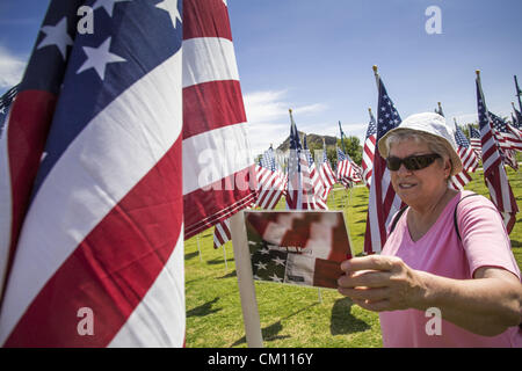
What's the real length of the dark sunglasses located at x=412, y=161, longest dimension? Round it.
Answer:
About 6 inches.
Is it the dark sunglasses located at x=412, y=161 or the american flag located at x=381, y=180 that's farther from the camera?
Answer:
The american flag.
